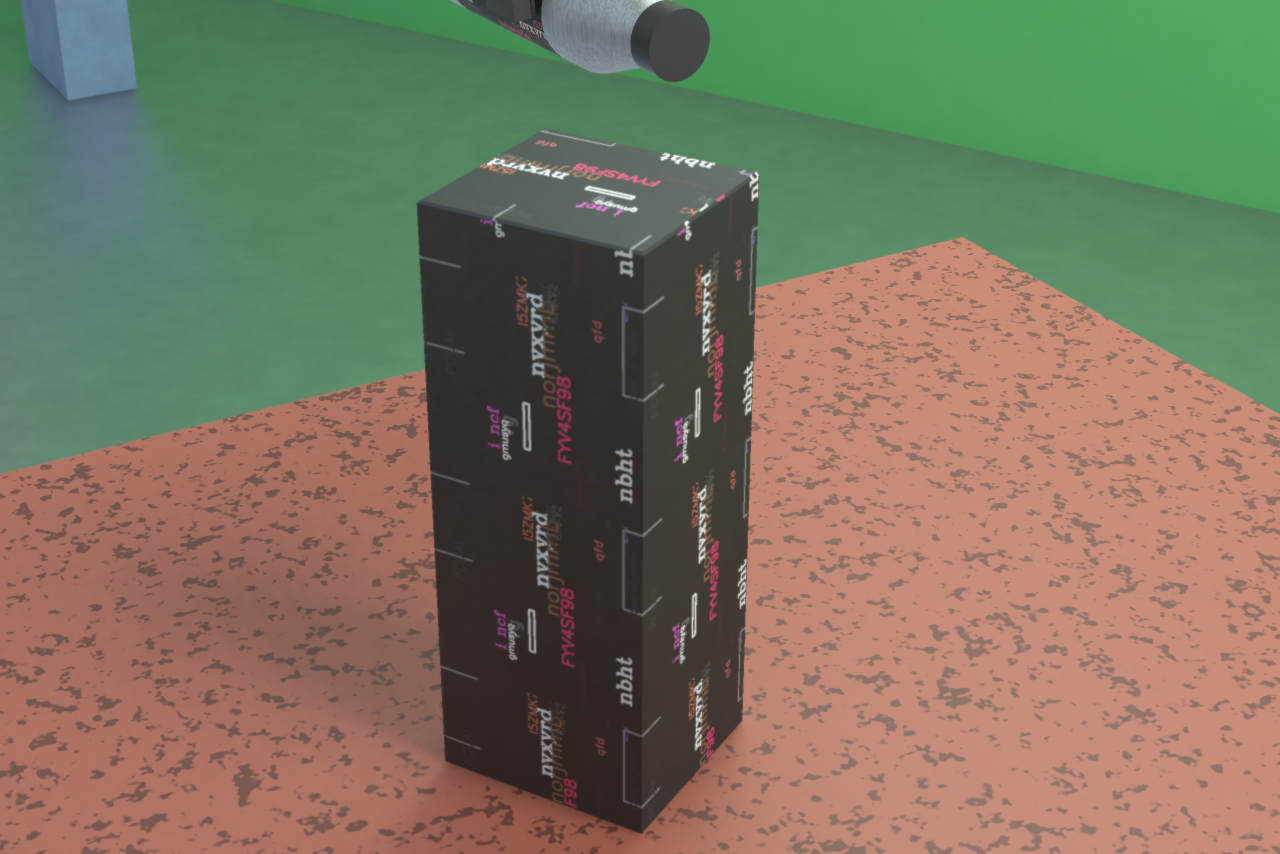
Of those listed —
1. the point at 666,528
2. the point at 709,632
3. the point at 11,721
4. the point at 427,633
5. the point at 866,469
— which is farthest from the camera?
the point at 866,469

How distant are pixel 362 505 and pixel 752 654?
0.594ft

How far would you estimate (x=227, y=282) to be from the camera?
2.828 m

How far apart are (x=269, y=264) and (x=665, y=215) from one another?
7.719 feet

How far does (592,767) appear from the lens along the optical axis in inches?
25.90

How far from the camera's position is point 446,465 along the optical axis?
0.635 m

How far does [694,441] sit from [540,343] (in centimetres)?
5.8

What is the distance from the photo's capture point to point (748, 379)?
0.647 metres

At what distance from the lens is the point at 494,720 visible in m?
0.671

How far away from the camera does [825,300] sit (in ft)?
3.302

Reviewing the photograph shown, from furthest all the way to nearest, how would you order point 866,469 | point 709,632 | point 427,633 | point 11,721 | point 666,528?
point 866,469, point 427,633, point 11,721, point 709,632, point 666,528

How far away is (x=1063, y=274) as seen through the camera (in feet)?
9.375

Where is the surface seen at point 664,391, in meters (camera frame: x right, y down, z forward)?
(0.007, -0.010, 0.597)

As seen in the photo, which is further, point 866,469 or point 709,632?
point 866,469

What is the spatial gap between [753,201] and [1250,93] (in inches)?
100.53

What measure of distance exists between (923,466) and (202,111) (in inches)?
107.18

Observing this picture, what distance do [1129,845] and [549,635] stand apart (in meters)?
0.191

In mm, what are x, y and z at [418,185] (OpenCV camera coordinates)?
(-327, -356, 3133)

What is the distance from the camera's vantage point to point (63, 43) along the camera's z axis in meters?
3.401

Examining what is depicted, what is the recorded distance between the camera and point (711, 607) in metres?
0.664

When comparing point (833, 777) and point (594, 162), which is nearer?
point (594, 162)

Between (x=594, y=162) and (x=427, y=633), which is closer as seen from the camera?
(x=594, y=162)

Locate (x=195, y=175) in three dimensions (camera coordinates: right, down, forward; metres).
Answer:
(-0.663, -0.375, 3.165)
